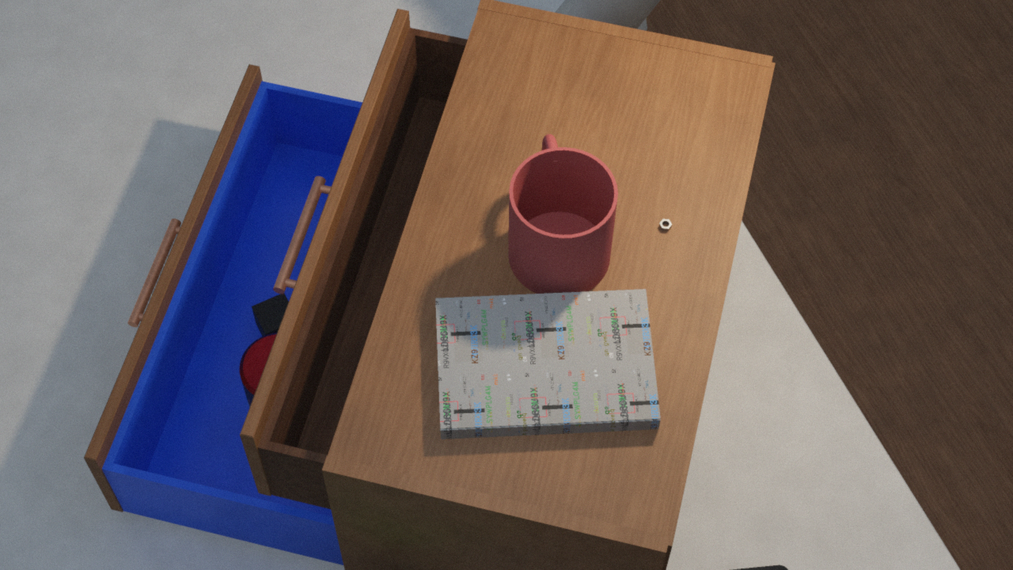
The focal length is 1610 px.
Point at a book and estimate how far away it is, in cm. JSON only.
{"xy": [545, 364], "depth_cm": 133.7}
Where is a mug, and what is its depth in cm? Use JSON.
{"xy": [561, 207], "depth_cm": 142.4}
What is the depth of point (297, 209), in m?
1.769
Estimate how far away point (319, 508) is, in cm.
159.2
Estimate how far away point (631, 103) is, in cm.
149.5
